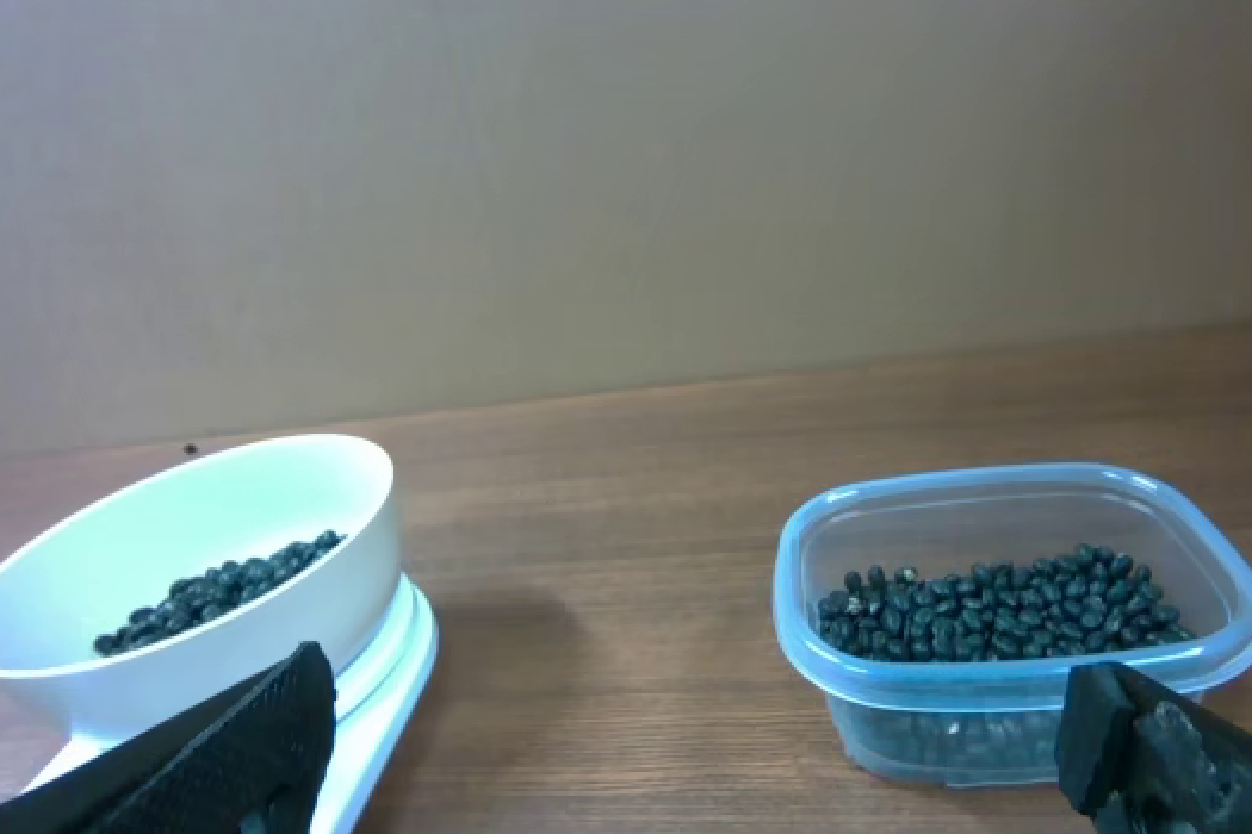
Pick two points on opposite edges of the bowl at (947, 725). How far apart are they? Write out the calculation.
Actual size ~ 12.1 cm
Edge pixels: (1005, 468), (1036, 781)
Apparent size = sqrt((1036 - 1005)**2 + (781 - 468)**2) = 315 px
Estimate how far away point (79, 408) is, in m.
0.69
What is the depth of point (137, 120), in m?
0.57
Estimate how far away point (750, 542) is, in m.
0.44
